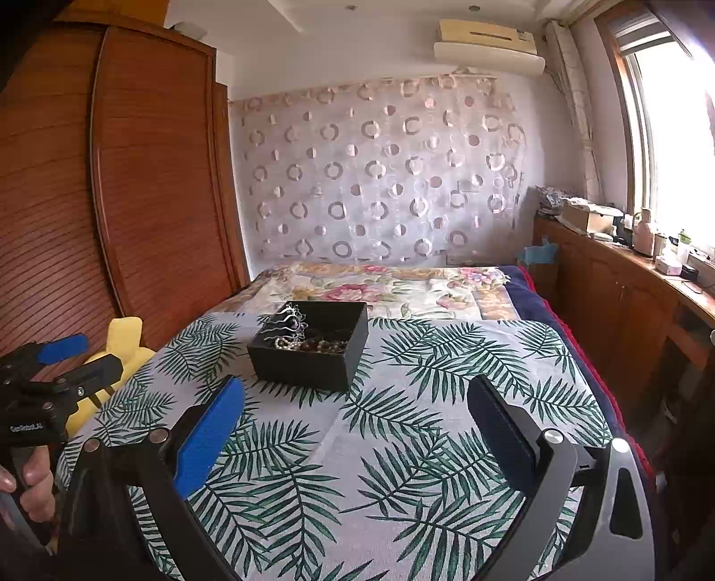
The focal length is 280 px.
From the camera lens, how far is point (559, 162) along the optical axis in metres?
1.564

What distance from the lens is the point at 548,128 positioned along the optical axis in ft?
4.817

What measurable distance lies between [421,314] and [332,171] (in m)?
1.486

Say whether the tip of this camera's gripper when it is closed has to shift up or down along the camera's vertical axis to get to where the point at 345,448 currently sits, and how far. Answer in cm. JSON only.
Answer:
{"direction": "down", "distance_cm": 10.7}

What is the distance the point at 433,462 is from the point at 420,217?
2021mm

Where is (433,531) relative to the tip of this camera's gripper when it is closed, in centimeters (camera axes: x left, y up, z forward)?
(-6.0, -14.5, 2.4)

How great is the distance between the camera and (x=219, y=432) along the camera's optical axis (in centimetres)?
8.2

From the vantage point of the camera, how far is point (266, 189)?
2.116 meters

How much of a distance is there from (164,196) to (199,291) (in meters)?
0.479

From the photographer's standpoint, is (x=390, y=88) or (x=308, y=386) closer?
(x=308, y=386)

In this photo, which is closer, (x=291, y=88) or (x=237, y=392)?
(x=237, y=392)

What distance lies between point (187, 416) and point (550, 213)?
2.288 m

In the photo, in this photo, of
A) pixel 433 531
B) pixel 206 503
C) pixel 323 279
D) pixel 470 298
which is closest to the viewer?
pixel 433 531

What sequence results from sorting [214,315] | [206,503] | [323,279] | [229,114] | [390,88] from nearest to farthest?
[206,503] → [214,315] → [323,279] → [390,88] → [229,114]

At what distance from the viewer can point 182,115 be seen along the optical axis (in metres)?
0.855

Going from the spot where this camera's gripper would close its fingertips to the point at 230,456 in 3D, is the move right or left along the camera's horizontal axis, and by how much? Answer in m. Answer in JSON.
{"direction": "left", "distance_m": 0.132}

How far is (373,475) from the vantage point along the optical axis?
0.212 m

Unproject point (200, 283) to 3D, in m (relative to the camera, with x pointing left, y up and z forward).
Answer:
(0.743, 0.085, 1.169)

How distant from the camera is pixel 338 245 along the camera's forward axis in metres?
2.232

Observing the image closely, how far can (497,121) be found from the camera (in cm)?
156.0

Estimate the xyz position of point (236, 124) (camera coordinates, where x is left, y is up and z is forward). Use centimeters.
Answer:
(105.5, 155.3, 189.2)

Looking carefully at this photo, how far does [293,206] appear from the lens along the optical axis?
214.7 centimetres

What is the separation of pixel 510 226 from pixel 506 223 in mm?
44

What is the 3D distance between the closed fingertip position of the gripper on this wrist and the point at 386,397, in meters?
0.190

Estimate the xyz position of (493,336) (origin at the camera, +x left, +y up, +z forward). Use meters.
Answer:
(-0.207, -0.053, 0.378)

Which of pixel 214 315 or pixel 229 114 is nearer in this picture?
pixel 214 315

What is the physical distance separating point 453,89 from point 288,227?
1.779 meters
